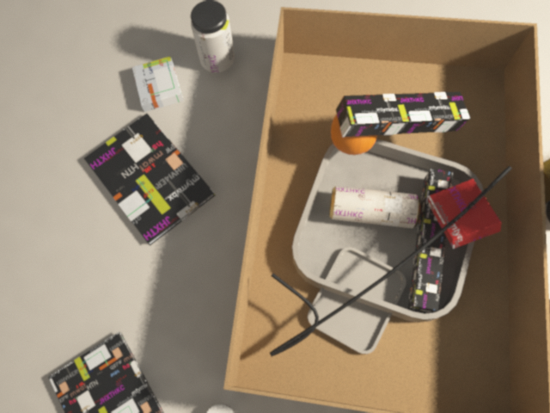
Q1. Can you tell how far point (306, 345) is from the camera? Round it.
A1. Maybe 79 cm.

Q2. Distance from camera to the can at pixel (375, 206): does it exceed 100 cm? Write 1 for yes and 0 for no.
A2. 0

Q3. How far from the camera would you say the book at pixel (149, 178) is? Round it.
A3. The camera is 87 cm from the book at pixel (149, 178).

Q4. Which has the larger distance to the camera, the box at pixel (157, 84) or point (443, 96)?
A4. The box at pixel (157, 84) is the farther one.

Q5. quick q: point (485, 178) under 200 cm from the cam? Write 1 for yes and 0 for no.
A5. 1

Q6. Need depth of point (457, 36) from the camera. Round it.
A6. 87 cm.

Q7. What's the straight distance from the can at pixel (375, 206) over to point (161, 139)? Round it.
A7. Around 38 cm, point to point.

Q8. depth of point (161, 139)
Round it.
A8. Point (161, 139) sits about 90 cm away.

